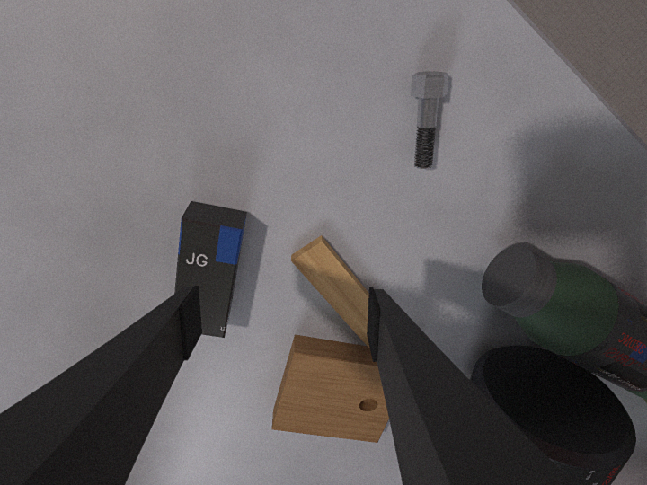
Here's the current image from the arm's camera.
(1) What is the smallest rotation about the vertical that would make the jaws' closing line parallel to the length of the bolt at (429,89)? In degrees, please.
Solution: 87
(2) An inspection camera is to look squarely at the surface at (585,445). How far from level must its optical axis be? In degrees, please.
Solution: 0
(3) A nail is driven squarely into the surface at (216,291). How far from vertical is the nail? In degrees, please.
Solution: 0
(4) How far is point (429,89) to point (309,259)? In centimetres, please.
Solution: 9.0
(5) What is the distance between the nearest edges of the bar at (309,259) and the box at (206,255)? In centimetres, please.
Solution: 2.4
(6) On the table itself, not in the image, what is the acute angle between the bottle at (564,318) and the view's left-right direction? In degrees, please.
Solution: 31
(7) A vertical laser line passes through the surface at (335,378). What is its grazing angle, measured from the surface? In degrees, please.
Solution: 90
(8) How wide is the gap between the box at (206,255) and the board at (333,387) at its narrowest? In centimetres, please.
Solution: 3.7
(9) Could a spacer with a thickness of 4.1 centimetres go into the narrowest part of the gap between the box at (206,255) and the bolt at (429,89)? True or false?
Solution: True
